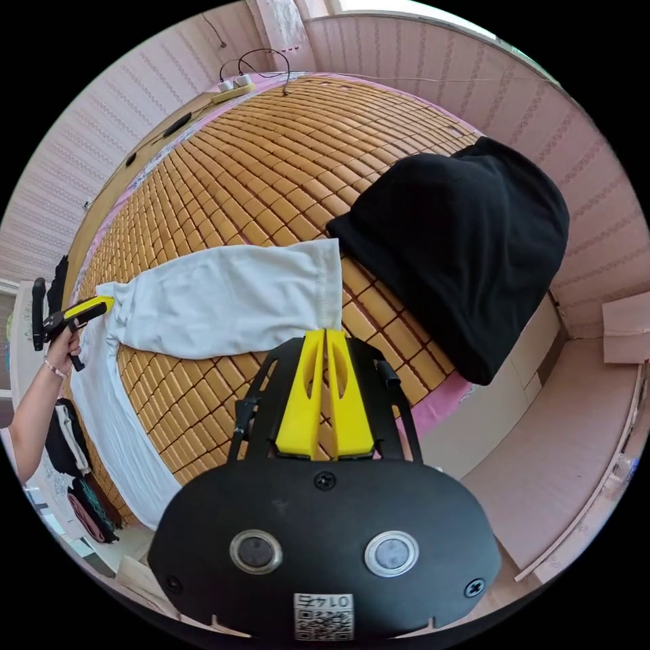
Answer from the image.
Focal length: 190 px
The picture puts the spot at pixel 177,440 at a depth of 25 centimeters.
Relative to the camera, the spot at pixel 194,290 sits at a depth of 25 centimeters.
The spot at pixel 197,236 sits 28 centimeters from the camera.
The depth of the spot at pixel 182,457 is 24 centimeters.
